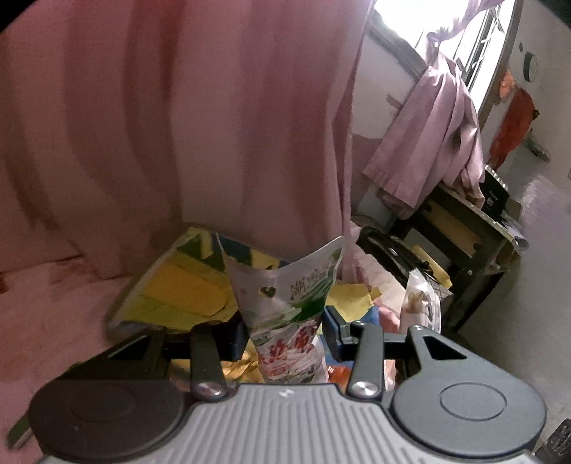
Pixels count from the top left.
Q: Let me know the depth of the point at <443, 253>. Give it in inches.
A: 29.0 inches
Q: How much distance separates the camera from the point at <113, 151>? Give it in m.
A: 0.314 metres
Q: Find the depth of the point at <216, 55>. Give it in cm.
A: 26.2 centimetres
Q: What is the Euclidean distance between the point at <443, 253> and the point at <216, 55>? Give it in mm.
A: 796 millimetres
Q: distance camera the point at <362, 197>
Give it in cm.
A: 75.8 centimetres
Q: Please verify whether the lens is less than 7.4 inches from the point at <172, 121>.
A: no
